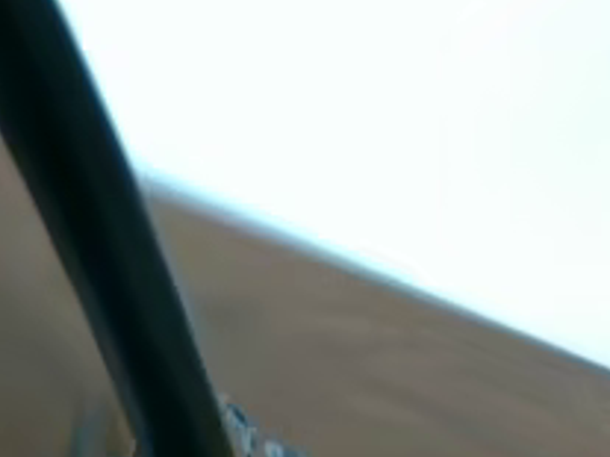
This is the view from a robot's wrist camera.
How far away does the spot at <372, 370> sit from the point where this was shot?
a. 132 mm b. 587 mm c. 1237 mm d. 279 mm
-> b
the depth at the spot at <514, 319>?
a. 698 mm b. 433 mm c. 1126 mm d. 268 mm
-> a
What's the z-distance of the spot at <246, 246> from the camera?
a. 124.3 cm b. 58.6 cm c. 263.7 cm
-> b
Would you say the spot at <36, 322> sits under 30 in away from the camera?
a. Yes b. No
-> a
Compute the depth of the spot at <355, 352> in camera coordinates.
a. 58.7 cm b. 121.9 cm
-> a
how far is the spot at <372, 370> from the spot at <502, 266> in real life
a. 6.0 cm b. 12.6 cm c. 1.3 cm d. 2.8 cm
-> b
